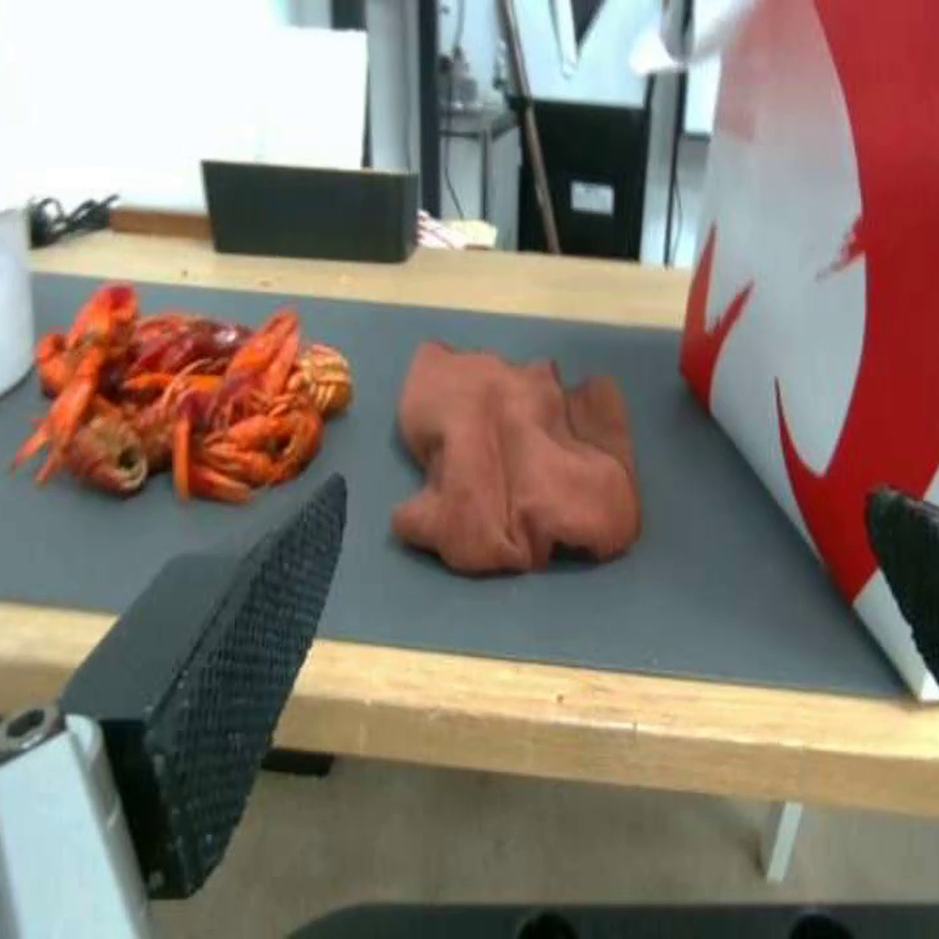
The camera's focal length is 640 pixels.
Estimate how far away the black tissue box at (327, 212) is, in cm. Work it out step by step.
Physical size ~ 23.8 cm
Opposite edges: (208, 206), (416, 218)
Size in the image = sqrt((416 - 208)**2 + (218 - 206)**2) = 208 px
Depth = focal length * physical size / size in the image = 640 * 23.8 / 208 = 73.2 cm
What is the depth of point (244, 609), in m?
0.09
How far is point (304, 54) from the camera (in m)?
0.76
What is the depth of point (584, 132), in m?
2.58
